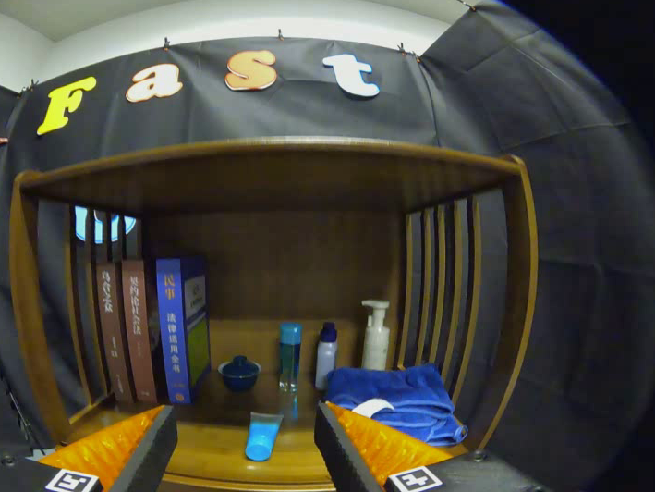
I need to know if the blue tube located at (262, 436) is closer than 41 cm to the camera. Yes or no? yes
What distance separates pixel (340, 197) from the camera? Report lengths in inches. 18.0 in
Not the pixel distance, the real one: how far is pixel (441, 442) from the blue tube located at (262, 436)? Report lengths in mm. 228 mm
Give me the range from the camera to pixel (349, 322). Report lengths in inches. 22.9 in
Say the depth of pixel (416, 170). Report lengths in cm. 29.5 cm
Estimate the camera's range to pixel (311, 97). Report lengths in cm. 91.0 cm
